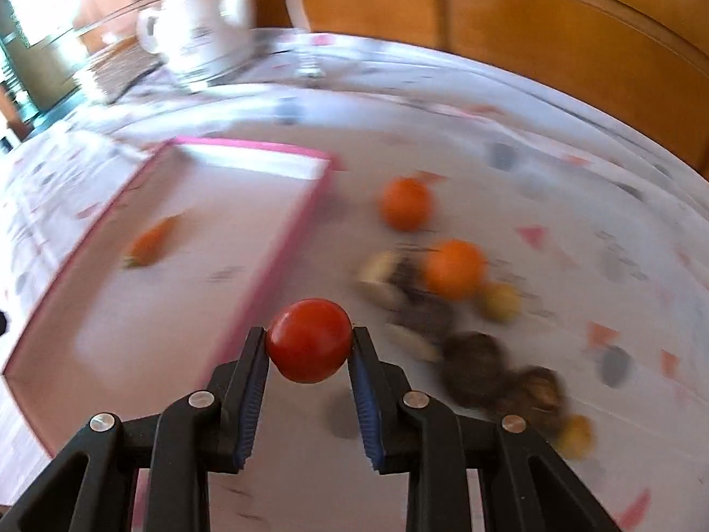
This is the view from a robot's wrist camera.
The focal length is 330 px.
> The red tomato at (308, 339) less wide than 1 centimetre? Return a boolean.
false
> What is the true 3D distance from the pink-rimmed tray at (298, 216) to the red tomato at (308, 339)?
Best guess: 13.0 centimetres.
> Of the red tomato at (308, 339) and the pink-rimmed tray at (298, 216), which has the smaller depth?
The red tomato is closest.
